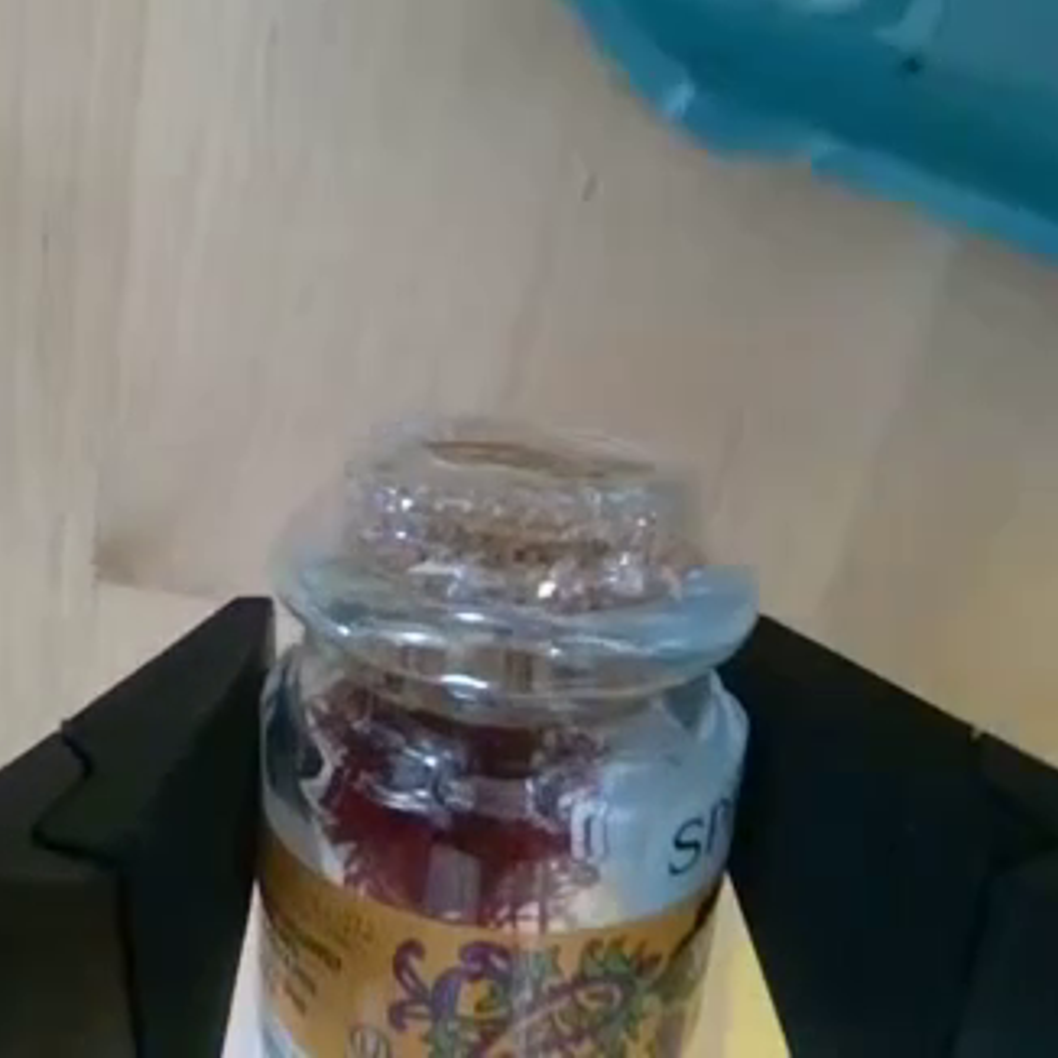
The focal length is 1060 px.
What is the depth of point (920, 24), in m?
0.109
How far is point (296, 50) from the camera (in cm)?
11.4
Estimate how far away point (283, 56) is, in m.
0.114
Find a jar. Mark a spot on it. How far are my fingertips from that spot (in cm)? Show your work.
Where the fingertips would meet: pixel (495, 648), depth: about 10.9 cm
Jar: pixel (507, 728), depth: about 7.4 cm
Forward = object depth - fingertip depth = 7.4 - 10.9 = -3.5 cm
Right of the fingertips: about -0.2 cm
Down from the fingertips: about 0.0 cm
Straight-line distance = sqrt(forward^2 + right^2 + down^2) = sqrt((-3.5)^2 + (-0.2)^2 + 0.0^2) = 3.5 cm
